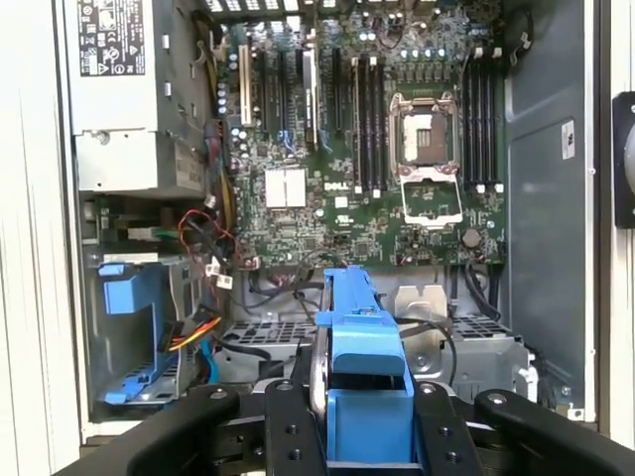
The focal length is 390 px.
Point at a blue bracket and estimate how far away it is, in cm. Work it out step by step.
Location: (369, 421)
Edges: (331, 368), (406, 362)
Span in the image = √((406 - 331)² + (368 - 362)²) = 75 px
Real span ≈ 2.0 cm
Distance from the camera = focal length · real span / span in the image = 390 · 2.0 / 75 = 10.4 cm
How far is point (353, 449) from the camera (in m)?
0.101
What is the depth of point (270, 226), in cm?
45.0
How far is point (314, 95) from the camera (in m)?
0.371
